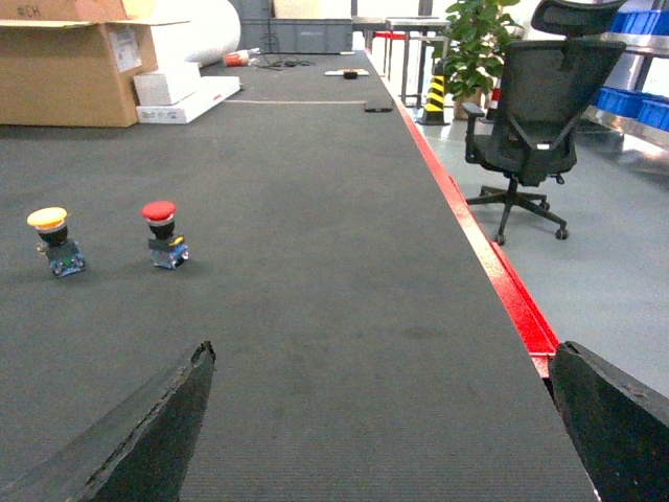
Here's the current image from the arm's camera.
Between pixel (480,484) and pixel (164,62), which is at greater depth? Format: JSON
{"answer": "pixel (164,62)"}
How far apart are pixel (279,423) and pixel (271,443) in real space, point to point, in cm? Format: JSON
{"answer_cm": 1.9}
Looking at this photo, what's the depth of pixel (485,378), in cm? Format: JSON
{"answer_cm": 37.9}
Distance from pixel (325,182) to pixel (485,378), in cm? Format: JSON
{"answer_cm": 51.9}
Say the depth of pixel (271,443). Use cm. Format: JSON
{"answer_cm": 32.2}
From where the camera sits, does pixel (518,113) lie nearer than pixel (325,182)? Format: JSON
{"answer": false}
